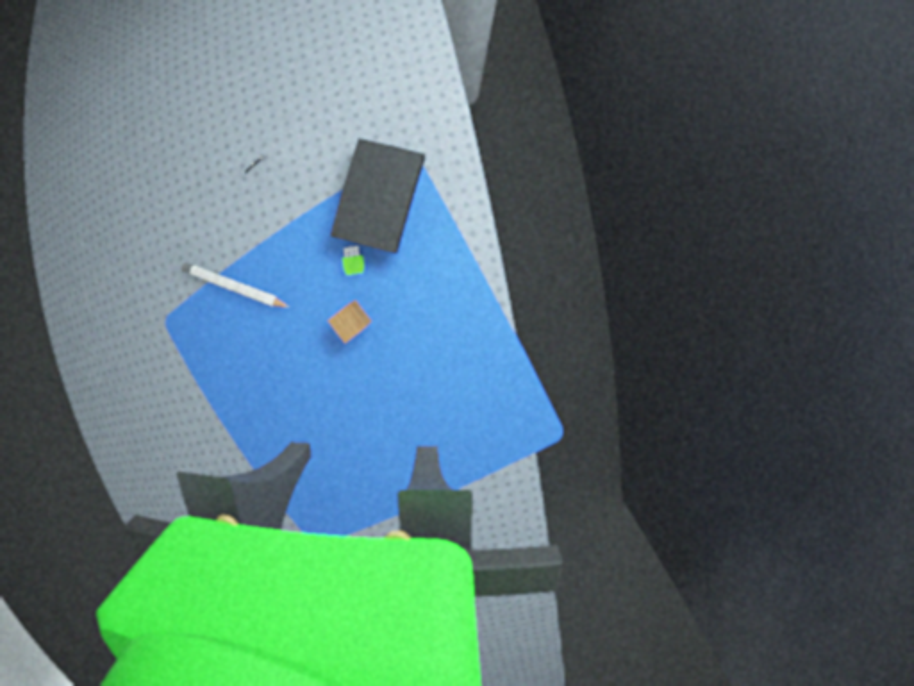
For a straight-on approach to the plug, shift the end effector 0.07 m to the left and 0.05 m up.
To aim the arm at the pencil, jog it 0.20 m to the left and 0.03 m up.
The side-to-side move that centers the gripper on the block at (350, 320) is 0.06 m to the left.
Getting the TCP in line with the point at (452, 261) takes 0.03 m to the right and 0.05 m up.
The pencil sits 0.40 m from the camera.
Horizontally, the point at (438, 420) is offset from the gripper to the right.
